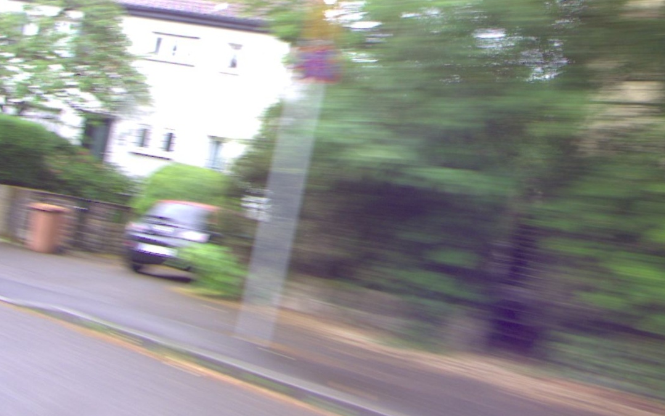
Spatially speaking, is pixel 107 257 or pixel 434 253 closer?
pixel 434 253

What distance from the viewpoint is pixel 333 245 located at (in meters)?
8.55

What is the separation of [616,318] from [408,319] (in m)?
2.64

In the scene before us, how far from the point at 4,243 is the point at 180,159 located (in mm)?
6744

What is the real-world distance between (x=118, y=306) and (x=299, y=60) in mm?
3893

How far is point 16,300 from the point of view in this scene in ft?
26.6

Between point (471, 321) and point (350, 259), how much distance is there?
1859 mm

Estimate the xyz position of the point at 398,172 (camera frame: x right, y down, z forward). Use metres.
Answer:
(0.72, -0.36, 6.58)

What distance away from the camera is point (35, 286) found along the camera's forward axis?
9.05 meters

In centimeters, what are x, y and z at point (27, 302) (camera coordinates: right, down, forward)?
(-362, 112, 804)

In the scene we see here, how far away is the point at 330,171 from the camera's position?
8043mm

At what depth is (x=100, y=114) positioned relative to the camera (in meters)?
17.3

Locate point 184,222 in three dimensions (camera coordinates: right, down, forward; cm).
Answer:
(-264, 27, 1178)

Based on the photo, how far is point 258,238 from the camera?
375 inches

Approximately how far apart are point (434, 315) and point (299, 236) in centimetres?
245

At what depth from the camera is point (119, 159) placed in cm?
2021

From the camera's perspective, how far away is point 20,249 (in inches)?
518

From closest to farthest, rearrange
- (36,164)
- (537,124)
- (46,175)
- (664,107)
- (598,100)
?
(598,100) < (664,107) < (537,124) < (36,164) < (46,175)

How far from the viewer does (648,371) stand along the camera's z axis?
5992 mm

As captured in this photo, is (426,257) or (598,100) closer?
(598,100)

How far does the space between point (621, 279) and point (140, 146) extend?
16.9 m

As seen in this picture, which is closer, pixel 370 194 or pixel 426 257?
pixel 426 257

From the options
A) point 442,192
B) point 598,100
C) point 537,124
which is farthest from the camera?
point 442,192
